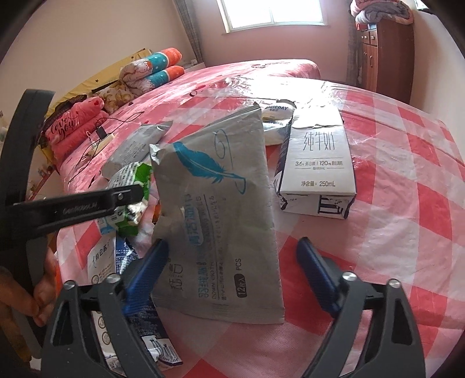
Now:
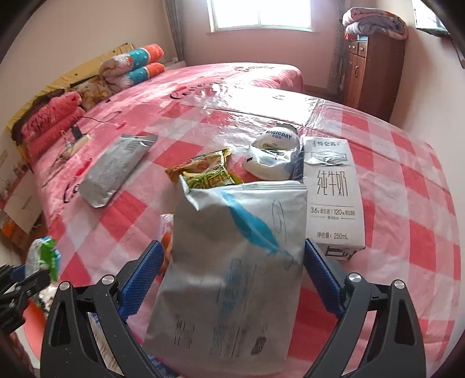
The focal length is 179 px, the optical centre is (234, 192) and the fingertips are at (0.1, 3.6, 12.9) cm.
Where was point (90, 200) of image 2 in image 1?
[110, 177]
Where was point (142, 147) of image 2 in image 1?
[159, 131]
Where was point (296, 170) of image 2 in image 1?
[288, 134]
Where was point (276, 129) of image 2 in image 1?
[274, 104]
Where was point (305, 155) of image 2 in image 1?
[294, 122]
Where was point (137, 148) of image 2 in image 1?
[154, 132]
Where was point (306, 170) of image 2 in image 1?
[293, 133]
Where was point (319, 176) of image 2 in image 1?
[306, 136]
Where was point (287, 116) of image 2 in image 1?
[290, 97]
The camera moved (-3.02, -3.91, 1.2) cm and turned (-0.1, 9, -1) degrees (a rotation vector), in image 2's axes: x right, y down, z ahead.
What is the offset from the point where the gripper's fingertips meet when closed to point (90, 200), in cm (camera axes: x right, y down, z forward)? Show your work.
Same point in image 1: (110, 177)
Lens distortion: too large to triangulate
Estimated depth ≈ 19.3 cm
Right of the camera ≈ -20.4 cm
Down from the camera ≈ 1.1 cm
From the fingertips = (right, down, depth) - fingertips = (-20.4, 1.1, 19.3) - (0.1, 3.6, 12.9) = (-20.5, -2.5, 6.4) cm
Between the fingers? no
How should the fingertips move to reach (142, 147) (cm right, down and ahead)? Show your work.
Same point in image 1: (159, 131)
Lens distortion: too large to triangulate
Estimated depth ≈ 23.4 cm
Right of the camera ≈ -13.5 cm
Down from the camera ≈ -6.7 cm
From the fingertips = (right, down, depth) - fingertips = (-13.5, -6.7, 23.4) - (0.1, 3.6, 12.9) = (-13.6, -10.3, 10.5) cm
Between the fingers? no
